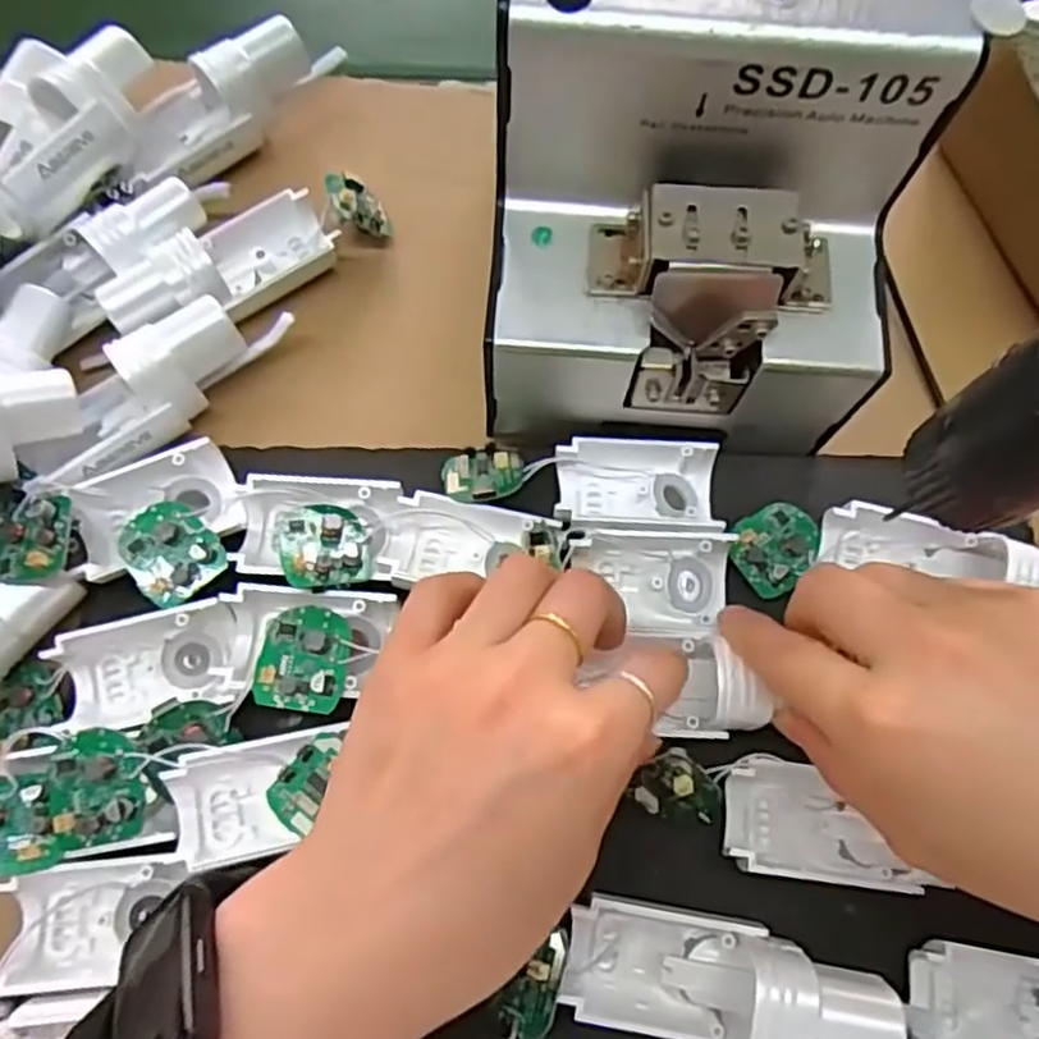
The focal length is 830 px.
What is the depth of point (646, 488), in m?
0.290
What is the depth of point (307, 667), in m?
0.266
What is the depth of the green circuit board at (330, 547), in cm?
28.1
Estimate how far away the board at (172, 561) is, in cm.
28.1
